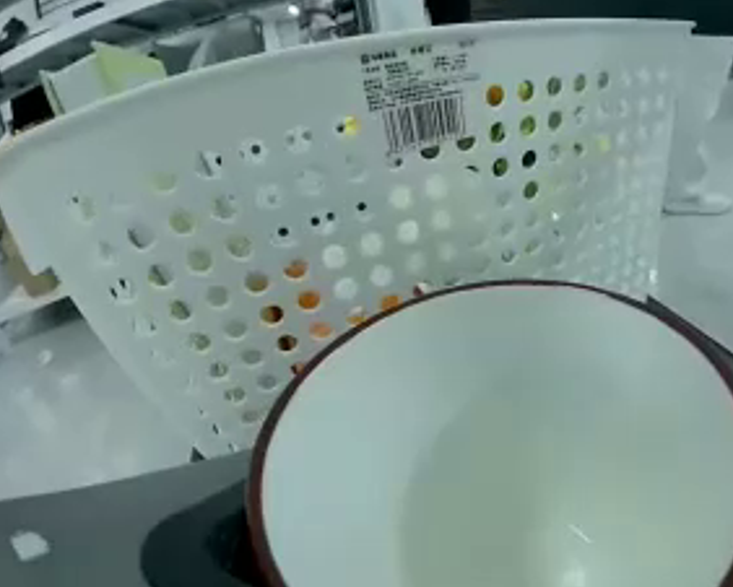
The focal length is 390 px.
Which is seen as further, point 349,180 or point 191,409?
point 191,409

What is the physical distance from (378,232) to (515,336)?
85mm

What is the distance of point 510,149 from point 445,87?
0.137ft

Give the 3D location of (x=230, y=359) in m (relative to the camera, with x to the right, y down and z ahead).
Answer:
(-0.058, 0.028, 0.173)

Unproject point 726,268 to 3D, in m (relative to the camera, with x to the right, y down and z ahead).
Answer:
(1.011, -0.045, 0.807)

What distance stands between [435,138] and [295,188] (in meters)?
0.055

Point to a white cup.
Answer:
[505, 505]

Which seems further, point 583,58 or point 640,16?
point 640,16

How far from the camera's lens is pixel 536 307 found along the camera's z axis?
0.088m

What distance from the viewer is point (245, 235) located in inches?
5.81

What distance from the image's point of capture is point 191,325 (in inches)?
6.34

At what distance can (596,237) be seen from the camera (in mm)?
194

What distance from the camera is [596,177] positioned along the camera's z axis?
0.565 feet

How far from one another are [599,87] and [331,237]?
0.465 feet

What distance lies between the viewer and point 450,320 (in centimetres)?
9.5

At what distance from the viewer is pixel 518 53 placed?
0.422 feet

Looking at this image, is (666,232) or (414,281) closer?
(414,281)

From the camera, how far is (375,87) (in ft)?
0.421
